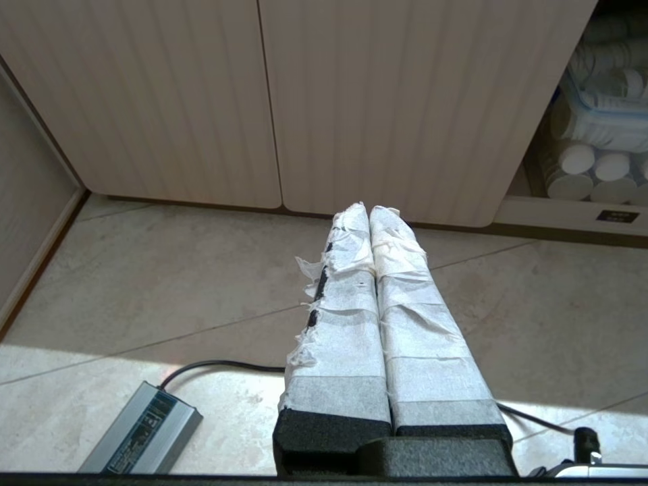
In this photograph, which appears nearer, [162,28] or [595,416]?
[162,28]

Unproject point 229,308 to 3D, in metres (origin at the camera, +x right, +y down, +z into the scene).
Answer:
(-0.177, 0.124, 0.832)

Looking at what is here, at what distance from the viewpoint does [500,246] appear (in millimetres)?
921

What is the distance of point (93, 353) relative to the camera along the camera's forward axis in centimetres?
77.9

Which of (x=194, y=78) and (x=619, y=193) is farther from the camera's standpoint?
(x=619, y=193)

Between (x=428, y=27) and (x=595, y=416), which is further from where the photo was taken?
(x=595, y=416)

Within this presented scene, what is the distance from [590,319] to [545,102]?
43.0 centimetres

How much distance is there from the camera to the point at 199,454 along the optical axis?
0.680m

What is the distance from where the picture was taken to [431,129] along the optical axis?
0.703 metres

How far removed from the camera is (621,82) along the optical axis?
767 mm

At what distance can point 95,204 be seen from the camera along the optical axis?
99.9 centimetres

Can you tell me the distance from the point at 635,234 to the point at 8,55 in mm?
1152

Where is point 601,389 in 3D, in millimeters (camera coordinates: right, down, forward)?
(471, 248, 735)

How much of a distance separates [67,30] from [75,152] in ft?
0.882

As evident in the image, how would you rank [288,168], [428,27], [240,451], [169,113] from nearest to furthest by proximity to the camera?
[428,27] < [240,451] < [169,113] < [288,168]

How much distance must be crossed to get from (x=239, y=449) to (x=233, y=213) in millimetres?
488

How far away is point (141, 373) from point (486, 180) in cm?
68.6

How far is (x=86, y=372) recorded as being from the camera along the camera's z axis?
2.489 feet

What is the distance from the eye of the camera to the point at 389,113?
2.263 feet

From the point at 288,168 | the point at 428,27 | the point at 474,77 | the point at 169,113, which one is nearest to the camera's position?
the point at 428,27

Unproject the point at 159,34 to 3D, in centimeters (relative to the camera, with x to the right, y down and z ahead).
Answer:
(-23.2, -29.4, 62.8)

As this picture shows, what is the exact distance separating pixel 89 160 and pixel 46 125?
0.094 metres

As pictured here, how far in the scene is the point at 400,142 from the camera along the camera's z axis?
28.86 inches
